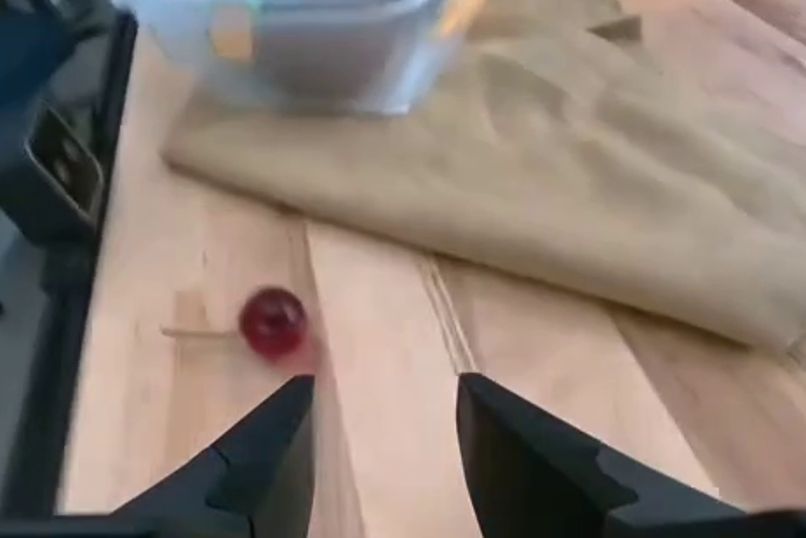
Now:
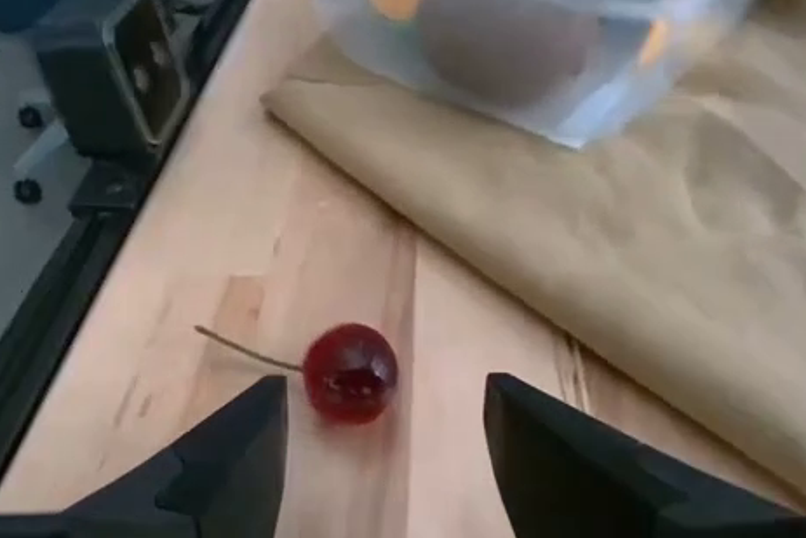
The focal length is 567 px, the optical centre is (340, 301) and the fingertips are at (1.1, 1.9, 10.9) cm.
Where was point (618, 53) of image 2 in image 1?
[413, 33]
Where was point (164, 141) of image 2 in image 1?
[96, 214]
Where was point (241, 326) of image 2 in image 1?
[195, 321]
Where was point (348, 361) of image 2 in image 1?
[267, 313]
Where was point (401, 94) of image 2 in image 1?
[265, 116]
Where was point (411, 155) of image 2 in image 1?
[284, 160]
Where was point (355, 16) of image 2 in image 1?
[213, 68]
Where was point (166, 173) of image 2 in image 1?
[106, 234]
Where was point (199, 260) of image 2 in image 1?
[150, 288]
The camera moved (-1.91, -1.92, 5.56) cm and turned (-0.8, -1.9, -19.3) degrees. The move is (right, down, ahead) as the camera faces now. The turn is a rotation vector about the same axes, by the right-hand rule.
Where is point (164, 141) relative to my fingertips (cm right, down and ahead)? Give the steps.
Match in image 1: (96, 214)
Lens distortion: small
Corrected for the turn = (96, 214) rotated by (0.8, 1.9, 19.3) degrees = (160, 135)
Parallax in y = 135 - 141 = -6 px, too small to triangulate
Depth by eye ≈ 20.3 cm
Right of the camera = (x - centre x) × depth / focal length = (164 - 340) × 20.3 / 567 = -6.3 cm
Down from the camera = (y - centre y) × depth / focal length = (141 - 301) × 20.3 / 567 = -5.7 cm
Offset = (right, down, depth) - fingertips = (-6.3, -5.7, 20.3) - (1.1, 1.9, 10.9) = (-7.4, -7.6, 9.4) cm
Would the fingertips close on that exact spot? no
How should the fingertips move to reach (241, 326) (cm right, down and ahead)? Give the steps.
Match in image 1: (195, 321)
Lens distortion: small
Corrected for the turn = (195, 321) rotated by (0.8, 1.9, 19.3) degrees = (217, 268)
Parallax in y = 268 - 326 = -58 px
Pixels from centre = 268 - 301 = -33 px
Depth = (focal length × move down - pixels from centre × move ahead) / parallax = (567 × (-1.92) - (-33) × 5.56) / (-58) = (-1088.64 - (-183.48)) / (-58) = -905.16 / (-58) = 15.6 cm
Right of the camera = (x - centre x) × depth / focal length = (241 - 340) × 15.6 / 567 = -2.7 cm
Down from the camera = (y - centre y) × depth / focal length = (326 - 301) × 15.6 / 567 = 0.7 cm
Offset = (right, down, depth) - fingertips = (-2.7, 0.7, 15.6) - (1.1, 1.9, 10.9) = (-3.8, -1.2, 4.7) cm
Would the fingertips close on that exact spot? no
